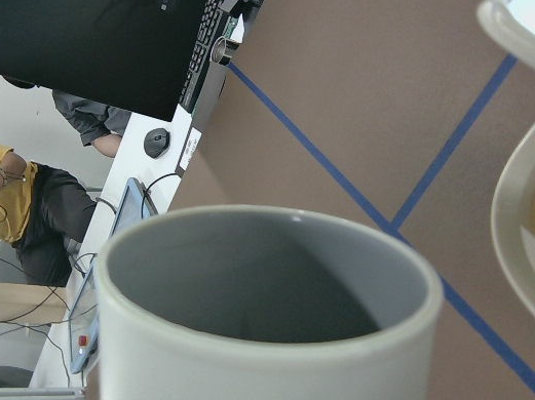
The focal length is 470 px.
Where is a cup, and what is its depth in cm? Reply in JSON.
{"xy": [241, 306], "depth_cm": 15.5}
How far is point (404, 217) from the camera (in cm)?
40.7
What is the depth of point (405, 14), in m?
0.45
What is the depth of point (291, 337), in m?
0.15
